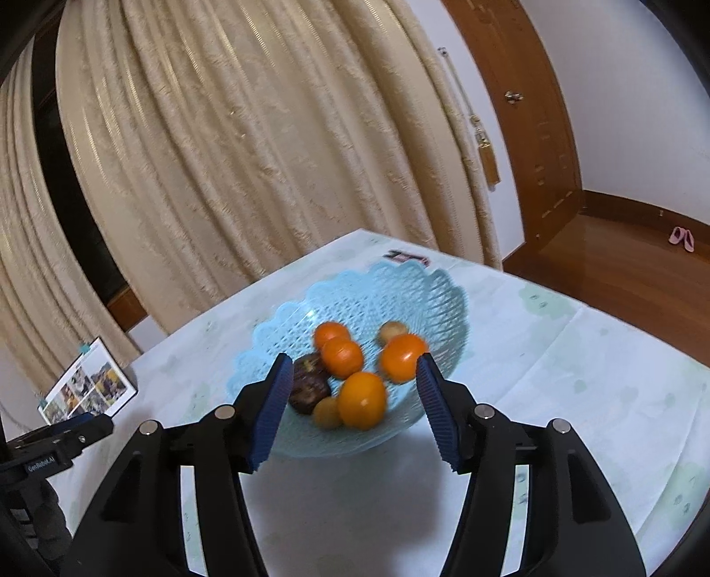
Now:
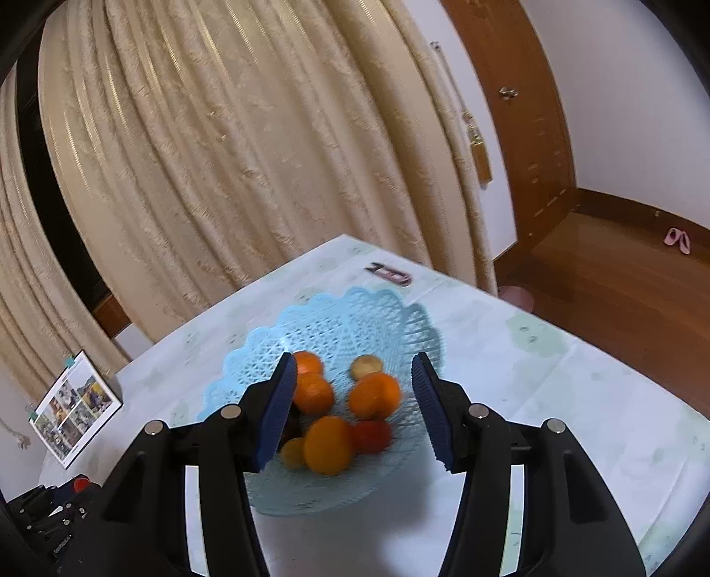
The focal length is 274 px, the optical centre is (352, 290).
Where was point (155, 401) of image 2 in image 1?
[172, 386]
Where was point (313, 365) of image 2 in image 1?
[341, 333]
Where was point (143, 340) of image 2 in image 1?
[157, 332]
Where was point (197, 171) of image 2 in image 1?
[216, 169]
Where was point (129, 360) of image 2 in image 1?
[141, 352]
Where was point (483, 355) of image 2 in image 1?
[499, 319]
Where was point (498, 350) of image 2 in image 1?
[512, 315]
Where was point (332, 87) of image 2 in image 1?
[346, 90]
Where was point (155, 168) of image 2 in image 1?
[174, 165]
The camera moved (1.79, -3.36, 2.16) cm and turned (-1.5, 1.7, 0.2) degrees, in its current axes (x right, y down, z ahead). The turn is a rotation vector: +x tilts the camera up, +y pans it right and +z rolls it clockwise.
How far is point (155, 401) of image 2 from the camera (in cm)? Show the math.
In image 1: (172, 386)
Lens distortion: too large to triangulate
Estimated depth ≈ 33.2 cm
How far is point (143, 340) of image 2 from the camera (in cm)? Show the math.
In image 1: (157, 332)
Lens distortion: too large to triangulate
Estimated depth ≈ 70.1 cm
